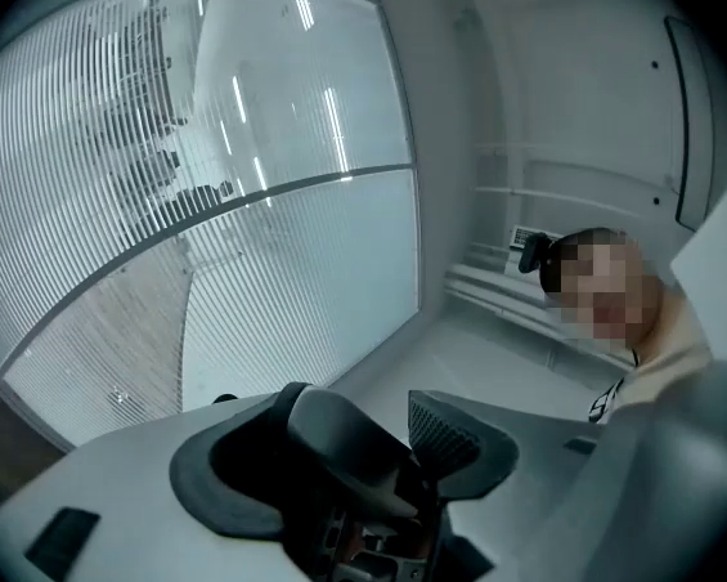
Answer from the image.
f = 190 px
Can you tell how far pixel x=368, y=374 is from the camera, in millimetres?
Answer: Roughly 1358 mm from the viewpoint.
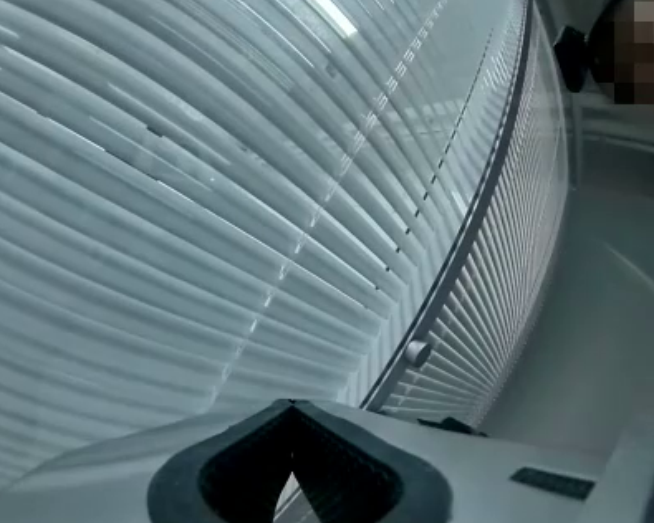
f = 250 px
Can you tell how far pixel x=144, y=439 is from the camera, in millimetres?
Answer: Roughly 139 mm from the viewpoint.
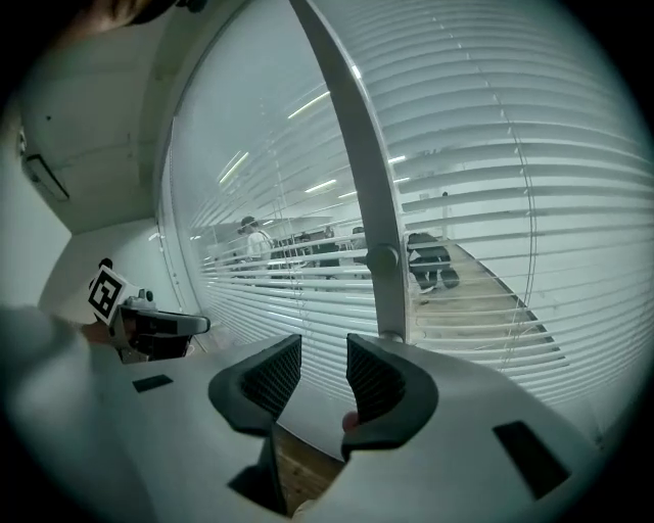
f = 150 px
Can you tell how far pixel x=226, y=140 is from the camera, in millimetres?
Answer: Roughly 299 mm from the viewpoint.
